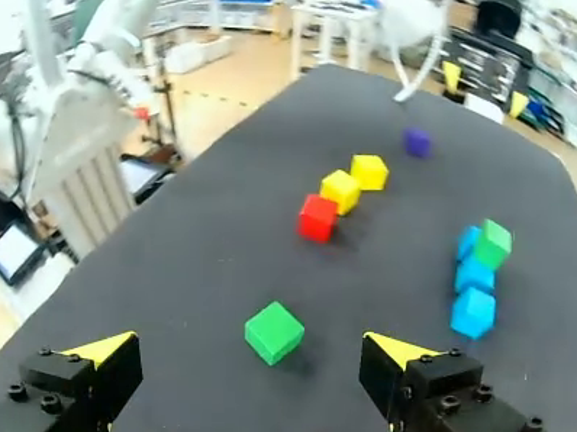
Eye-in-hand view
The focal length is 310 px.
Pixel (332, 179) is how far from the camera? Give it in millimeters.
The camera is 317 millimeters from pixel (332, 179).
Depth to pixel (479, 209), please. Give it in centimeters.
It's about 35.7 centimeters away.
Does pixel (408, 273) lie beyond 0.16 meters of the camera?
yes
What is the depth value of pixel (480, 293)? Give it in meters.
About 0.229 meters from the camera.
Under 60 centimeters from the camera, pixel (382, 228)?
yes
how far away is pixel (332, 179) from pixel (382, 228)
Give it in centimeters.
Roughly 7.4 centimeters.
